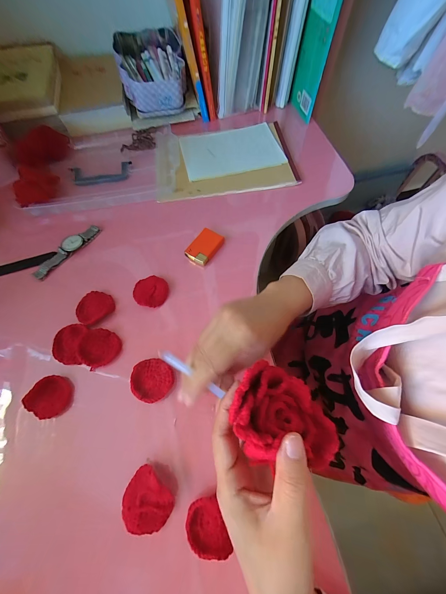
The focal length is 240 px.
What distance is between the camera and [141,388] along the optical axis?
276mm

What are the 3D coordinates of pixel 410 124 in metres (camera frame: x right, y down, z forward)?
(0.740, -0.679, 0.927)

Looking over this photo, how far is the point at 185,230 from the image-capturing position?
80.4 centimetres

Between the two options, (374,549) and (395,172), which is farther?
(395,172)

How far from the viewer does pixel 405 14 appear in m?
0.424

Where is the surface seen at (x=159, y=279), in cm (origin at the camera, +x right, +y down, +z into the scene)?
(-9.3, -2.5, 34.1)

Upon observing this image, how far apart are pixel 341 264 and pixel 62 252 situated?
1.327 ft

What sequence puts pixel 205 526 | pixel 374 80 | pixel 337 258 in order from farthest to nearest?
pixel 374 80 > pixel 337 258 > pixel 205 526

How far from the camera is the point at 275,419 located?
17.9 centimetres

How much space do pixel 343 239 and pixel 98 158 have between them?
0.482 metres

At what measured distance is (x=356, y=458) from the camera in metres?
0.369

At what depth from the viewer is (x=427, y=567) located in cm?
72.8

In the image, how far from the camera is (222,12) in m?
0.512

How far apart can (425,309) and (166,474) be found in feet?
0.986

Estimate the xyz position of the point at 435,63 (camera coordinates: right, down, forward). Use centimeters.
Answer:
(41.0, -45.0, 45.3)

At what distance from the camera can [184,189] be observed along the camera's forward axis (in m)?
0.428

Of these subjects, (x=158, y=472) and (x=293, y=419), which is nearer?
(x=293, y=419)

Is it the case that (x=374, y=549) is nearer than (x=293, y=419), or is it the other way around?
(x=293, y=419)

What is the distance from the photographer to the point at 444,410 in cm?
18.5

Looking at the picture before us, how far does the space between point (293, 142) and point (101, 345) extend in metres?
0.560

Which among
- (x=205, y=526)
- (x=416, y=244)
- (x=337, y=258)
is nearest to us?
(x=205, y=526)

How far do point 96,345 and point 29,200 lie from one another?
11.53 inches

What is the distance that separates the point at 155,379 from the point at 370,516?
3.555 ft
